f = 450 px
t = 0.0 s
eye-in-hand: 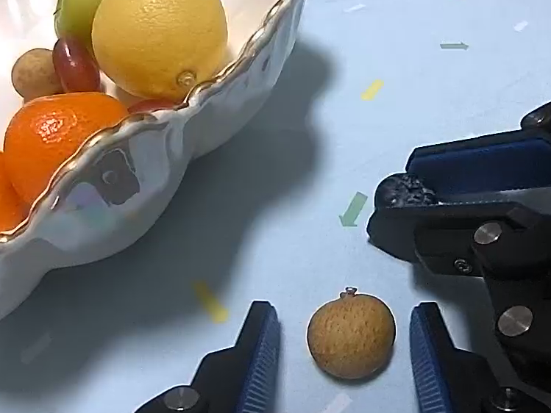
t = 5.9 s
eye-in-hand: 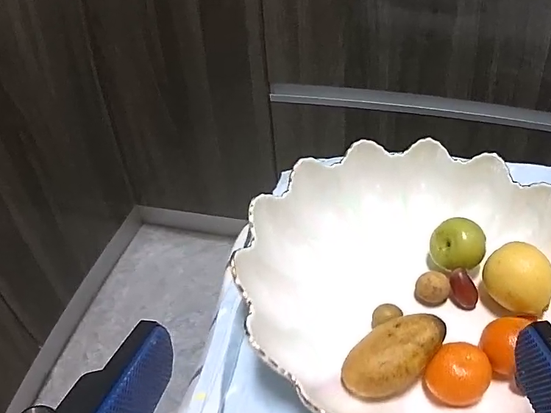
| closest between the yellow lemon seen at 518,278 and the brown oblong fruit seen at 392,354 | brown oblong fruit |
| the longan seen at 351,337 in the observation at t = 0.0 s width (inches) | 1 |
